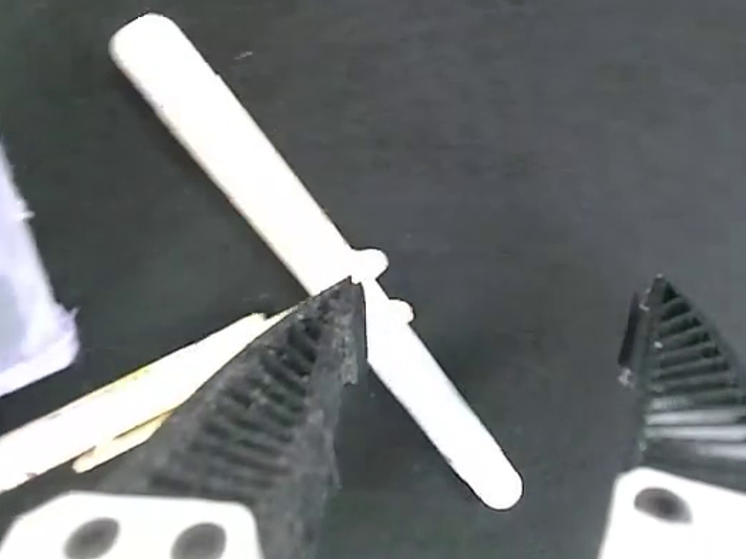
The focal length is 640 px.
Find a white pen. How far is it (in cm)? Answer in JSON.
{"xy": [285, 224], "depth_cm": 15.0}
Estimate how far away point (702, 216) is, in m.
0.192
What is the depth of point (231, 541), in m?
0.071
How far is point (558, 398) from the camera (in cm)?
18.9
